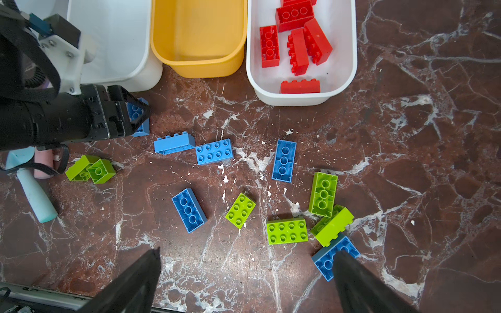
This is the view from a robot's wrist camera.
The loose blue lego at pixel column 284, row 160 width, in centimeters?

around 3.3 centimeters

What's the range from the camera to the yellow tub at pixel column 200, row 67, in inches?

around 11.7 inches

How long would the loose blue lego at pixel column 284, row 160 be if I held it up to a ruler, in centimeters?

around 6.5 centimeters

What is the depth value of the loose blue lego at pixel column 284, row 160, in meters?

around 0.304 meters

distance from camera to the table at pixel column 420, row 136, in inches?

around 11.9 inches

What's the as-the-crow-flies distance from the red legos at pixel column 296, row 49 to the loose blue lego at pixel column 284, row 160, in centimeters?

around 17.9 centimeters

